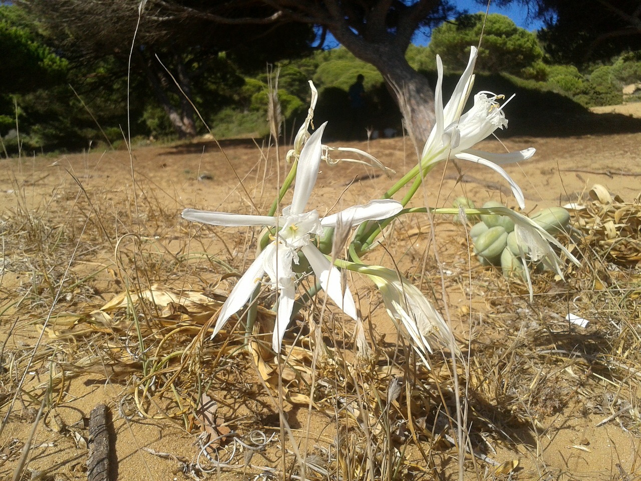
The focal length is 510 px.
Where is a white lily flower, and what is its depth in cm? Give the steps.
Position in the image: (293, 242)
Opposite edges: (213, 336), (324, 124)
Size in the image = sqrt((324 - 213)**2 + (336 - 124)**2) = 239 px
Actual size ~ 12.4 cm
Distance = focal length * actual size / size in the image = 510 * 12.4 / 239 = 26.5 cm
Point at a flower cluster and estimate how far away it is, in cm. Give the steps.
Position in the image: (387, 281)
Opposite edges: (214, 329), (531, 149)
Size in the image = sqrt((531 - 214)**2 + (329 - 149)**2) = 365 px
Actual size ~ 19.1 cm
Distance = focal length * actual size / size in the image = 510 * 19.1 / 365 = 26.7 cm
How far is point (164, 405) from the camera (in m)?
0.32
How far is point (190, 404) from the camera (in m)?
0.32
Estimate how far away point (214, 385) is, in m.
0.34
